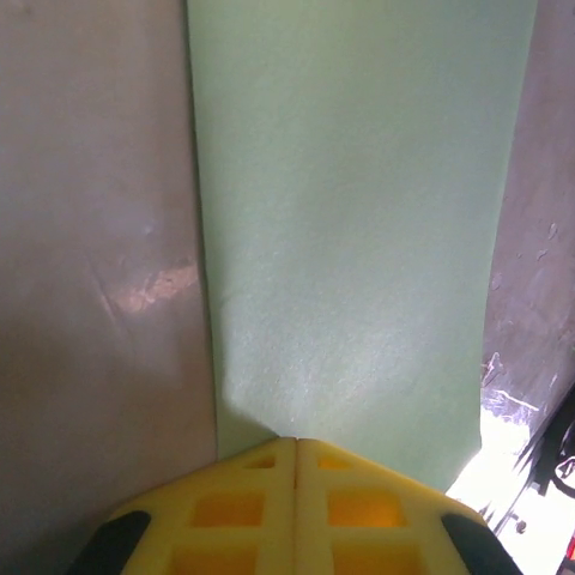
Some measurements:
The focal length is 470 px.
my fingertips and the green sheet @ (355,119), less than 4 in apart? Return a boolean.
True
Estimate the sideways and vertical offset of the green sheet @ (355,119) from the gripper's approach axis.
Right: 0.4 in / up: 2.5 in
